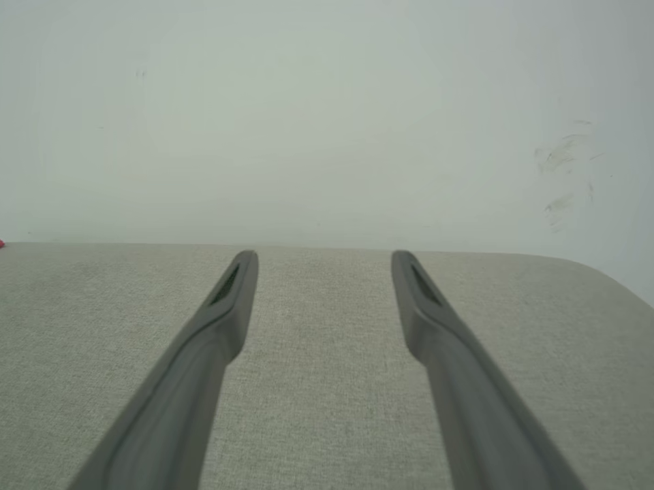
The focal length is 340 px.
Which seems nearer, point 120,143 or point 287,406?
point 287,406

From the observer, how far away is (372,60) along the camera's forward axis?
20.86 inches

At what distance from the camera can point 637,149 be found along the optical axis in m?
0.554

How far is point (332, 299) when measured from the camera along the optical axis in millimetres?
354

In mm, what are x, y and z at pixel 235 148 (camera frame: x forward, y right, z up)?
(603, -168, 178)

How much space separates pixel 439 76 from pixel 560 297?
1.235ft

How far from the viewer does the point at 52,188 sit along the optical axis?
66.9 cm

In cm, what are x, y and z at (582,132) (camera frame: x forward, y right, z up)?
(55.0, 42.9, 19.0)

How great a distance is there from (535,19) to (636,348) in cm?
48.0

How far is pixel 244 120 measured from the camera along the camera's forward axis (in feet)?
1.910

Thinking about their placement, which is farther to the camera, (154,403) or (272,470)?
(272,470)

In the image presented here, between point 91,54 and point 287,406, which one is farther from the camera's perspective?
point 91,54

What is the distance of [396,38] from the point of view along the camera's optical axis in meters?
0.515

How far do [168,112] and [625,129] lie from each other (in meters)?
0.787

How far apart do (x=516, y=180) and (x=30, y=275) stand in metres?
0.756

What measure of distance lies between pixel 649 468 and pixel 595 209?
53.3cm

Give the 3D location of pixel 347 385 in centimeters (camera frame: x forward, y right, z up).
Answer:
(25.4, 1.6, -10.8)

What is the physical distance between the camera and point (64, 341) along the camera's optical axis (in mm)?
294

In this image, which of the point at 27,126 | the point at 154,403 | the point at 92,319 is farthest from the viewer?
the point at 27,126

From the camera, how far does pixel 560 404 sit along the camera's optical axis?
243 millimetres

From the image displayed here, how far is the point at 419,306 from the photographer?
0.274ft

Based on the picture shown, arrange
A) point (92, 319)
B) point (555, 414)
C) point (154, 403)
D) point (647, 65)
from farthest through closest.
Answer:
point (647, 65) → point (92, 319) → point (555, 414) → point (154, 403)

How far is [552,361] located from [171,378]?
0.318 meters
